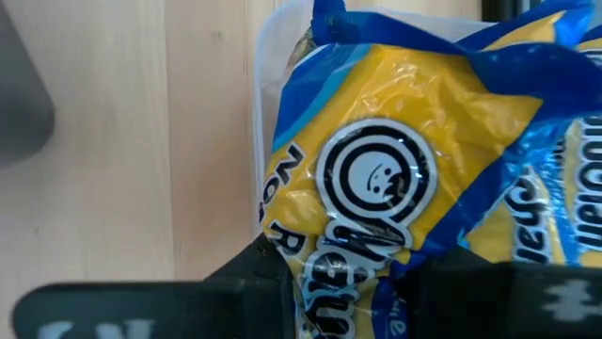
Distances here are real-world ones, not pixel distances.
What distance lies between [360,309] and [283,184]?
34mm

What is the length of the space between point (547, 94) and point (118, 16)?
0.200 meters

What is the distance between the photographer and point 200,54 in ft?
0.597

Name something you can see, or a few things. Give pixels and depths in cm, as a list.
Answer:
- blue packet (395, 161): 6.5 cm

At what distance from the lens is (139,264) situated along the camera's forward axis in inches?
6.71

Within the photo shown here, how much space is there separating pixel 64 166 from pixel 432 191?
0.182 metres

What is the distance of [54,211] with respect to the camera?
0.159m

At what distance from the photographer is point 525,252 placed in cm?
8.7

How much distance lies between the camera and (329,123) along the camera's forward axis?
0.068m

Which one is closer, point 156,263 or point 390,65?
point 390,65

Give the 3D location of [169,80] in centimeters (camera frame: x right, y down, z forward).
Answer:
(-7.7, -5.2, 17.7)

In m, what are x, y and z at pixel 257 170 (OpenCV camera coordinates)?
(-0.028, 0.000, 0.191)

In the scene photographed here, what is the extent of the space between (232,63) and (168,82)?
39mm

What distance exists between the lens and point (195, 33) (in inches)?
7.13

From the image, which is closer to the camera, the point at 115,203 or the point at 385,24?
the point at 385,24

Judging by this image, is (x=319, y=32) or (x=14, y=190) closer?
(x=319, y=32)

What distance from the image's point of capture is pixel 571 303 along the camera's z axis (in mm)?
36

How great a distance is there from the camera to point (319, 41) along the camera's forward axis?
81 millimetres
